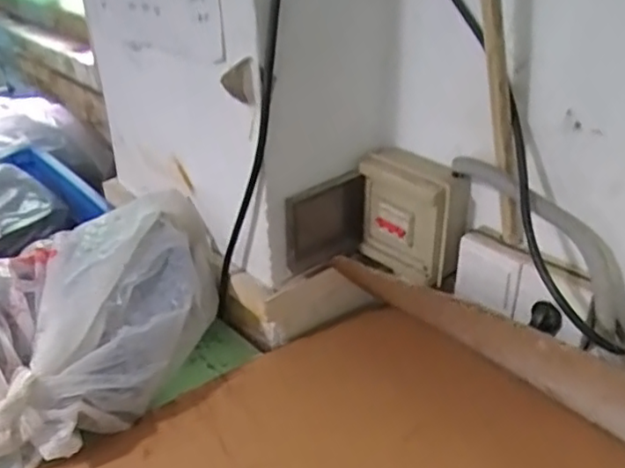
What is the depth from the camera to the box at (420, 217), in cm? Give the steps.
Opposite edges: (414, 153), (414, 283)
True size parallel to the image plane ≈ 17.5 cm
Apparent size = 283 − 153 = 130 px
Focal length ≈ 650 px
Depth = focal length × true size ÷ apparent size = 650 × 17.5 ÷ 130 = 87.5 cm
